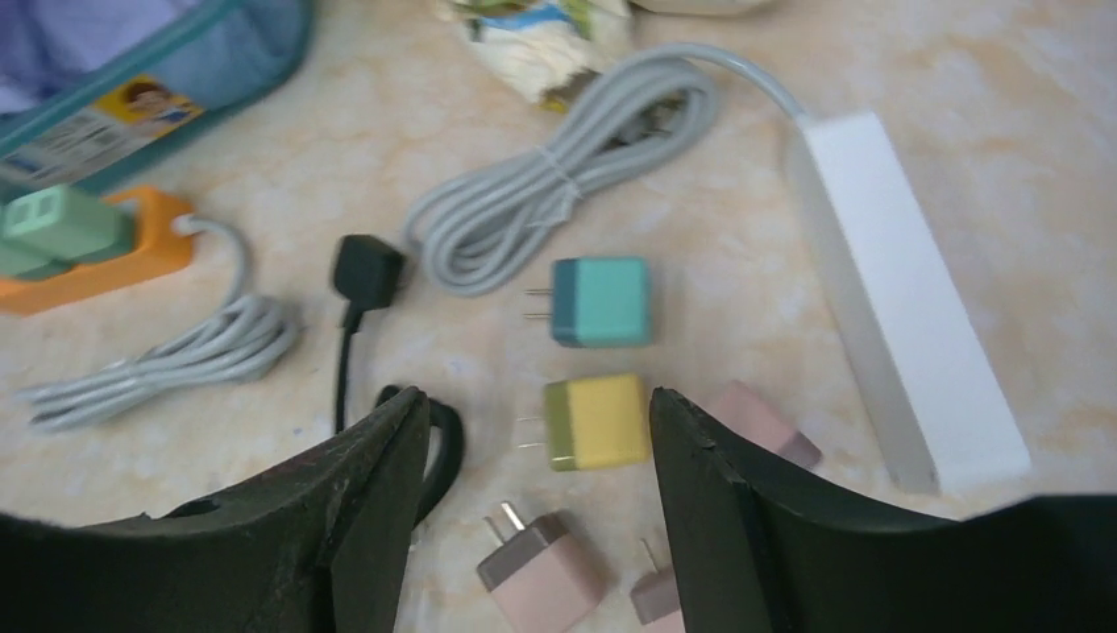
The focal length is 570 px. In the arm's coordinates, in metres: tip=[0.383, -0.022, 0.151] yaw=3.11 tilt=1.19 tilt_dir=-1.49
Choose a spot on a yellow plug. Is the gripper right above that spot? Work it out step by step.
Yellow plug: pixel (601, 418)
Going straight down, the gripper lands at: (611, 440)
Error right in the picture: about -0.004 m
Error up in the picture: about 0.010 m
Picture right, in the arm's axes = (cos(yaw), sin(yaw)) = (cos(3.11), sin(3.11)) = (-1.000, 0.032)
Picture up, in the arm's axes = (-sin(yaw), cos(yaw)) = (-0.032, -1.000)
Move = error right * picture right + error up * picture up = -0.004 * (-1.000, 0.032) + 0.010 * (-0.032, -1.000) = (0.004, -0.010) m
Goal = tip + move = (0.383, -0.022) + (0.004, -0.010) = (0.387, -0.032) m
Distance to move = sqrt(0.004^2 + (-0.010)^2) = 0.011 m
Lined up (within 0.02 m)? 0.011 < 0.02, so yes
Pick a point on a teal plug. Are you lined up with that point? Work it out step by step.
Teal plug: pixel (603, 301)
Going straight down, the gripper lands at: (611, 440)
Error right in the picture: about -0.001 m
Error up in the picture: about 0.065 m
Picture right, in the arm's axes = (cos(yaw), sin(yaw)) = (cos(3.11), sin(3.11)) = (-1.000, 0.032)
Picture up, in the arm's axes = (-sin(yaw), cos(yaw)) = (-0.032, -1.000)
Move = error right * picture right + error up * picture up = -0.001 * (-1.000, 0.032) + 0.065 * (-0.032, -1.000) = (-0.001, -0.065) m
Goal = tip + move = (0.383, -0.022) + (-0.001, -0.065) = (0.382, -0.087) m
Distance to move = sqrt((-0.001)^2 + (-0.065)^2) = 0.065 m
Lined up (within 0.02 m)? 0.065 >= 0.02, so no
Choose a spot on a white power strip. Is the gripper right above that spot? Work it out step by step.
White power strip: pixel (896, 289)
Going straight down, the gripper lands at: (611, 440)
Error right in the picture: about 0.115 m
Error up in the picture: about 0.052 m
Picture right, in the arm's axes = (cos(yaw), sin(yaw)) = (cos(3.11), sin(3.11)) = (-1.000, 0.032)
Picture up, in the arm's axes = (-sin(yaw), cos(yaw)) = (-0.032, -1.000)
Move = error right * picture right + error up * picture up = 0.115 * (-1.000, 0.032) + 0.052 * (-0.032, -1.000) = (-0.117, -0.048) m
Goal = tip + move = (0.383, -0.022) + (-0.117, -0.048) = (0.266, -0.070) m
Distance to move = sqrt((-0.117)^2 + (-0.048)^2) = 0.126 m
Lined up (within 0.02 m)? 0.126 >= 0.02, so no
